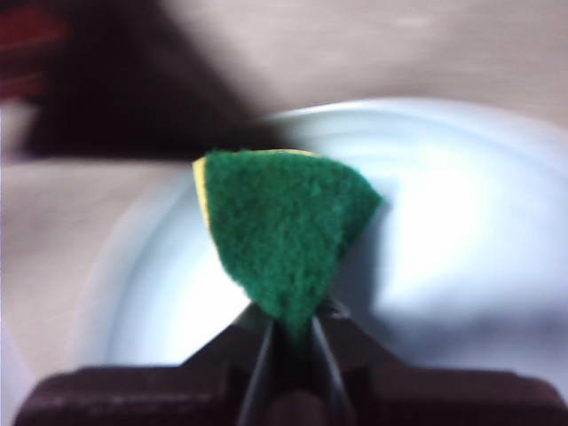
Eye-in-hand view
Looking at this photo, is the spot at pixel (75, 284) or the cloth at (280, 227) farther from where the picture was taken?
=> spot at pixel (75, 284)
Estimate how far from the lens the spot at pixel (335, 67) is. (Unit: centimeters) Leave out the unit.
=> 34.9
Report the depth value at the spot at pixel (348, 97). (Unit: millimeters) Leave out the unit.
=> 330
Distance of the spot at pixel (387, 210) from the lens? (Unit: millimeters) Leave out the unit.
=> 215
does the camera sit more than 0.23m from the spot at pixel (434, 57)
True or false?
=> true
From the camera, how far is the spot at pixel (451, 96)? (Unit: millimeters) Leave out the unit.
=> 321
